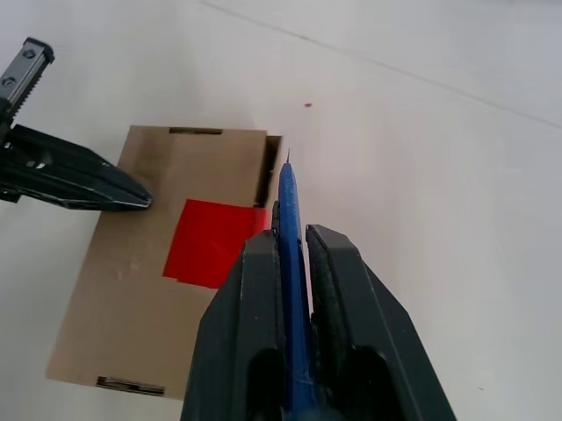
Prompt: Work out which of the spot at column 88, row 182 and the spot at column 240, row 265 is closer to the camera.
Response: spot at column 240, row 265

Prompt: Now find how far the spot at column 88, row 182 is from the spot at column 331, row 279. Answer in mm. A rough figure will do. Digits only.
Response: 156

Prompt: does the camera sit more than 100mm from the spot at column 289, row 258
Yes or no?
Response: No.

